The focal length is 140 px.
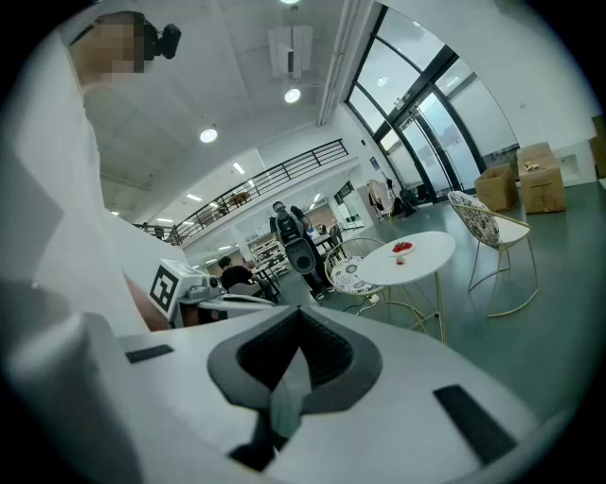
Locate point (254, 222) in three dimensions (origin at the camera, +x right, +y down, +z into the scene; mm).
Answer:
(-1725, -637, 4977)

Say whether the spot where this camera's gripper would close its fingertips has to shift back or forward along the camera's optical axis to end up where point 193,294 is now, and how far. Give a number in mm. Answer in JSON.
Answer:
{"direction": "forward", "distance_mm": 65}

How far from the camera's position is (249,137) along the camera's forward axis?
432.6 centimetres

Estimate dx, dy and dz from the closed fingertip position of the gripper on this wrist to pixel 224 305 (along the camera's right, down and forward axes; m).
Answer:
(-0.098, 0.036, 0.065)

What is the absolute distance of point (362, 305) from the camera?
4.577 ft

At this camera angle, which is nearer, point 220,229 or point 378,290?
point 378,290

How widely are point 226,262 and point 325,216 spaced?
4.437 metres

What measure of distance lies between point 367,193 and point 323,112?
3499 mm

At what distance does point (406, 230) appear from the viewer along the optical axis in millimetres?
2834

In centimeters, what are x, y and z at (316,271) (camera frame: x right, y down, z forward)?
(23.5, 51.4, 229.3)

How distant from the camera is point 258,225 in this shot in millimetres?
5000

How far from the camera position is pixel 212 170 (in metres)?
4.526

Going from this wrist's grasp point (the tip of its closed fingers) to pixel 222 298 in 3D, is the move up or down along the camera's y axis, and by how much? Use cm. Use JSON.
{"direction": "down", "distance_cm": 4.3}

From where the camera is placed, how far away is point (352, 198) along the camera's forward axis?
5.265 metres

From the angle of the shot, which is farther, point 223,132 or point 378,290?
point 223,132

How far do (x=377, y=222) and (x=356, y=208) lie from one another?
3.196ft

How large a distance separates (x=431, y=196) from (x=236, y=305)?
4.770 metres

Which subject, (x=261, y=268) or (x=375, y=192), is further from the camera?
(x=375, y=192)

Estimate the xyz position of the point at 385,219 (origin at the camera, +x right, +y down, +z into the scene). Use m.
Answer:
(2.812, -0.692, 4.400)

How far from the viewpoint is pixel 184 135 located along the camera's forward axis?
3.137m

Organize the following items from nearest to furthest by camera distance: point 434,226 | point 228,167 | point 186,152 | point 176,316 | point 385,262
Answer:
point 176,316, point 385,262, point 434,226, point 186,152, point 228,167

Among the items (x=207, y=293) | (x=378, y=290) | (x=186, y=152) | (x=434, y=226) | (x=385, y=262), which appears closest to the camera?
(x=207, y=293)

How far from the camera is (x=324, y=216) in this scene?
573.6 centimetres

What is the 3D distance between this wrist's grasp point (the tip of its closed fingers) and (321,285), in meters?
2.285

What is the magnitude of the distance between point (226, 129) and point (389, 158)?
5.408 meters

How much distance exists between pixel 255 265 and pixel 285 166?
3840 millimetres

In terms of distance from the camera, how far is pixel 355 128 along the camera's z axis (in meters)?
3.916
